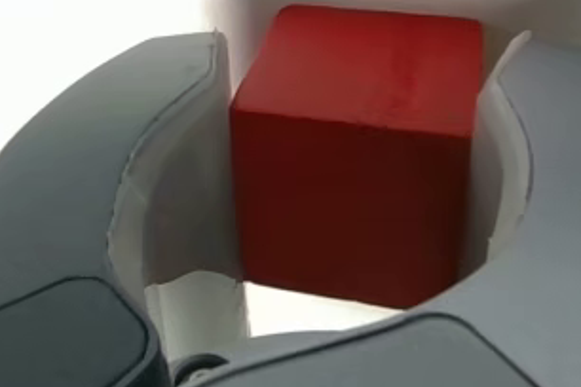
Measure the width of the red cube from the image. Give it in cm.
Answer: 3.6 centimetres.
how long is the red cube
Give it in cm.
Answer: 5.4 centimetres.
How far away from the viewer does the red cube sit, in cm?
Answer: 11.7 centimetres.
